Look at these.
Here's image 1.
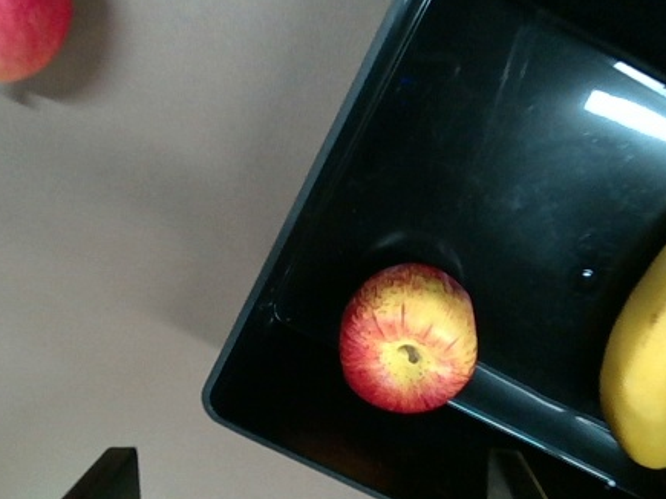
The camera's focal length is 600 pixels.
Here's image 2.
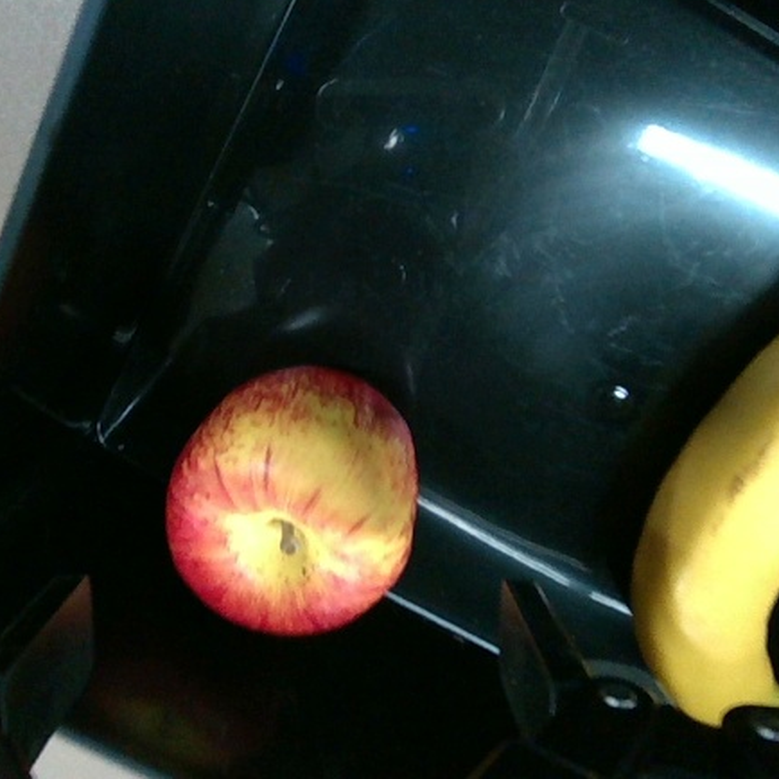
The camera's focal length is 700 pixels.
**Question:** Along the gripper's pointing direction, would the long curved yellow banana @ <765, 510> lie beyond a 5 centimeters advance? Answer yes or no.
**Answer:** No

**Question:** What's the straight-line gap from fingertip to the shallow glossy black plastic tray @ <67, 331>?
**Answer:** About 9.3 centimeters

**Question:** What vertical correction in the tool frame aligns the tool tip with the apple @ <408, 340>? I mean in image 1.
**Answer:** 1.1 centimeters up

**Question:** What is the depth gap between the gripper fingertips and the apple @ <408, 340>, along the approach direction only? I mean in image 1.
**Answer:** About 12.4 centimeters

